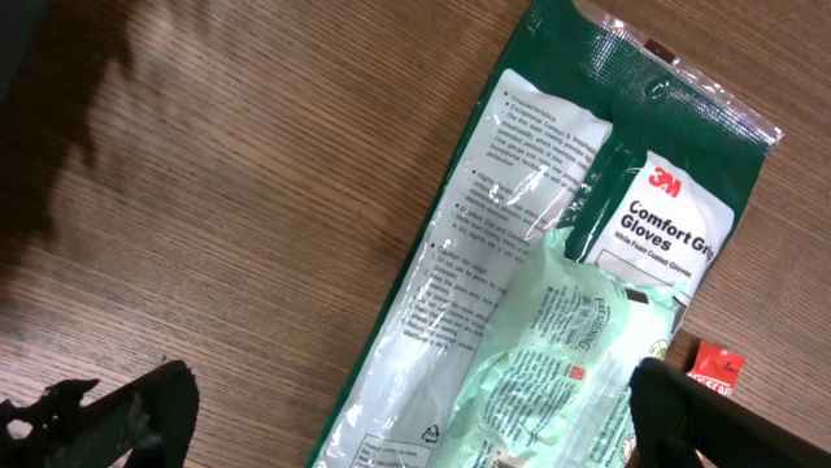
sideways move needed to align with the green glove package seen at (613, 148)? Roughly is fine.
8 centimeters right
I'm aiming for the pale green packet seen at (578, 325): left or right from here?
right
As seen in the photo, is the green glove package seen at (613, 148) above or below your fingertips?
above
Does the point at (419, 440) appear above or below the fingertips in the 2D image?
below
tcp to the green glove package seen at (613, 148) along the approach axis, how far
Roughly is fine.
11 centimeters
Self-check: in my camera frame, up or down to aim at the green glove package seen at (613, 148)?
up
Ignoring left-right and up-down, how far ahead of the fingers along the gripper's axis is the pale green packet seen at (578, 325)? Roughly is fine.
5 centimeters
